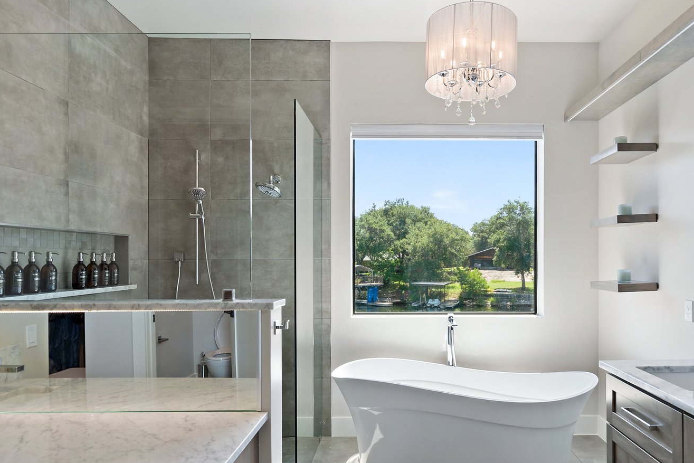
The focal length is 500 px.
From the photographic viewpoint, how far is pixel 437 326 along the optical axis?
365 cm

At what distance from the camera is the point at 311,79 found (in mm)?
3867

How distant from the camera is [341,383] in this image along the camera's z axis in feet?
9.21

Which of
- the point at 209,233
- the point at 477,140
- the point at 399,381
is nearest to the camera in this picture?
the point at 209,233

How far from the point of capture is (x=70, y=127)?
2.35 m

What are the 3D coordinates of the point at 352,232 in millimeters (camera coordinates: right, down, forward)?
(60, 18, 3836)

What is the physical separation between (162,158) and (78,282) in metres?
0.70

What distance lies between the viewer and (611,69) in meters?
3.38

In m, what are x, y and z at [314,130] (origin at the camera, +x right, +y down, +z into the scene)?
(-0.21, -0.70, 3.64)

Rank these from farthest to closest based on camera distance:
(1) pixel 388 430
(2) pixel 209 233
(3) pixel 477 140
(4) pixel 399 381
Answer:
(3) pixel 477 140, (4) pixel 399 381, (1) pixel 388 430, (2) pixel 209 233

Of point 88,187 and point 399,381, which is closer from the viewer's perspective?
point 88,187

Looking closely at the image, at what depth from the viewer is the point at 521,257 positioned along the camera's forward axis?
3775 mm

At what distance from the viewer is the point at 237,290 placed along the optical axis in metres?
2.11

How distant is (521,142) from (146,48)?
8.82ft

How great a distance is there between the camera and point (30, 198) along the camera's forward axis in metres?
2.33

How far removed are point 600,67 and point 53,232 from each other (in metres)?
3.61

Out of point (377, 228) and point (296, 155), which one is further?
point (377, 228)

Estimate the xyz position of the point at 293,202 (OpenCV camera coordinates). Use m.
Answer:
(-0.27, -0.14, 2.71)

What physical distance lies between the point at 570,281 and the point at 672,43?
1.81 m

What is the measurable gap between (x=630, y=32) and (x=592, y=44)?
1.82 ft

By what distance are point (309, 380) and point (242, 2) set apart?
7.93ft

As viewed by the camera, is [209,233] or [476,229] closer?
[209,233]

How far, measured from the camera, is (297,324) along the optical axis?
9.44 feet
